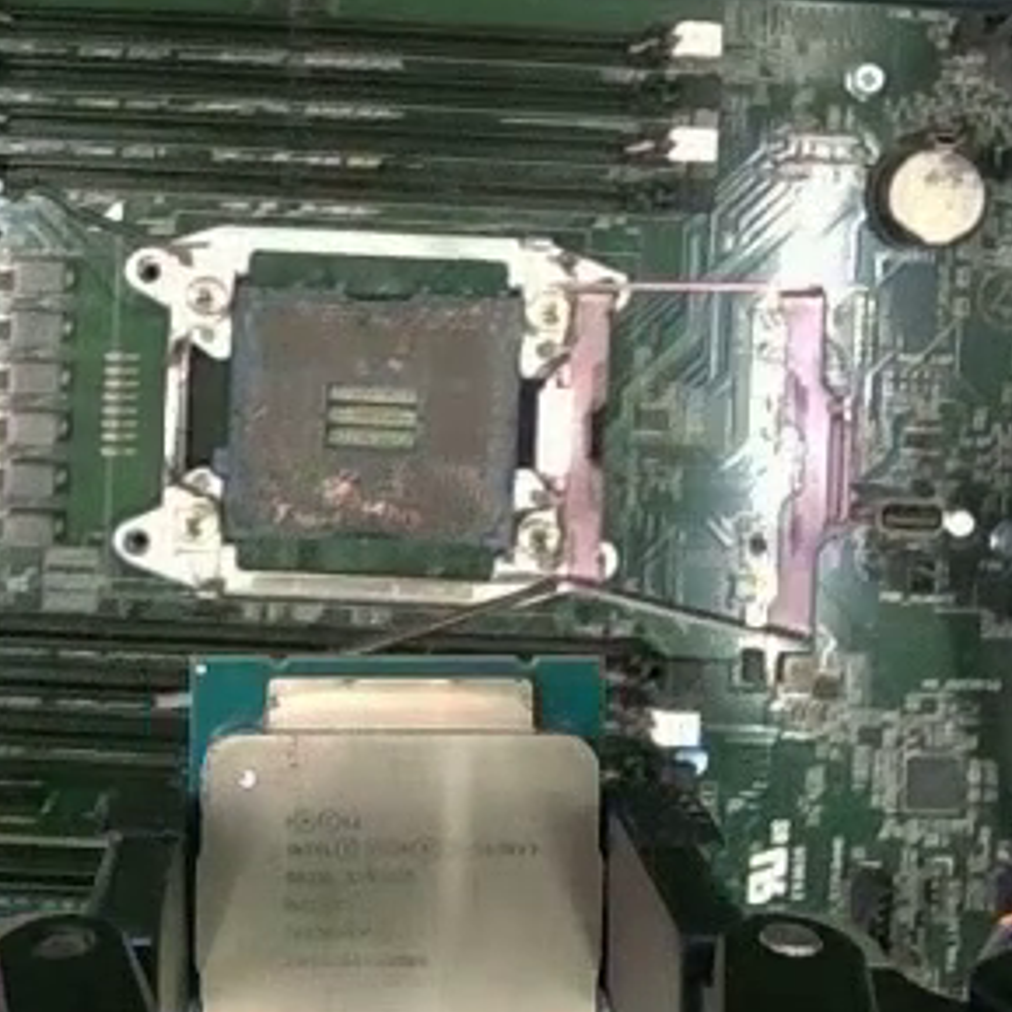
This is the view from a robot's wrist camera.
> Determine whether the cpu socket is narrower than 0.13 metres.
a. Yes
b. No
a
> How far away does the motherboard sit from the point where this was shot?
a. 0.480 metres
b. 0.288 metres
b
> the depth at the cpu socket?
a. 0.286 metres
b. 0.131 metres
c. 0.194 metres
d. 0.089 metres
a
